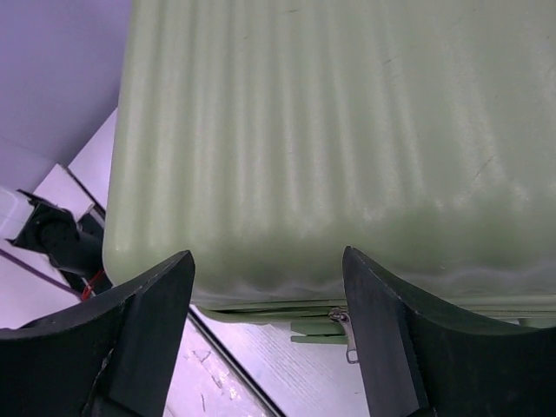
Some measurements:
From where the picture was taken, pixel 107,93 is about 71.7 centimeters away.
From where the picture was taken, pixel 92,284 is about 52.0 centimeters away.
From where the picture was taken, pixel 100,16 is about 63.8 centimeters away.
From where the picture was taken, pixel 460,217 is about 14.2 centimeters away.
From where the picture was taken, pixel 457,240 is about 14.4 centimeters away.
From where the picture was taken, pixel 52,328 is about 6.6 centimeters away.
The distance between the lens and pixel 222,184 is 18.9 centimeters.
